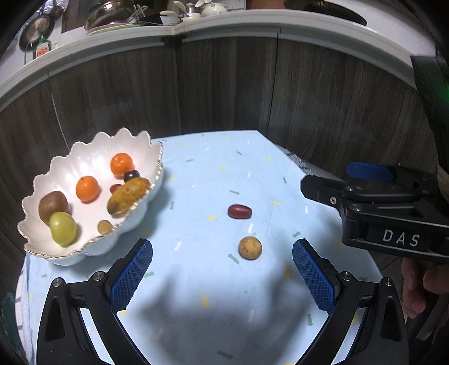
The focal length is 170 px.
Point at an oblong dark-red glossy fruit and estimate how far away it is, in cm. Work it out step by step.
Location: (237, 210)
Edge pixels: (227, 211), (252, 211)
Apparent span = 252 − 227 = 25 px
Real span ≈ 3.3 cm
Depth = focal length × real span / apparent span = 170 × 3.3 / 25 = 22.4 cm
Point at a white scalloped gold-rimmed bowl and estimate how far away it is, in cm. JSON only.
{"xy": [91, 159], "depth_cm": 28.5}
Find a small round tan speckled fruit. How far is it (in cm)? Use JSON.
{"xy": [250, 246], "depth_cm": 18.3}
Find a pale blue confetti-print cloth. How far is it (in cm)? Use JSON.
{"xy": [200, 307], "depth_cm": 15.0}
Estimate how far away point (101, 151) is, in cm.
29.3
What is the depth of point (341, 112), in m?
0.292
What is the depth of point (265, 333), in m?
0.126
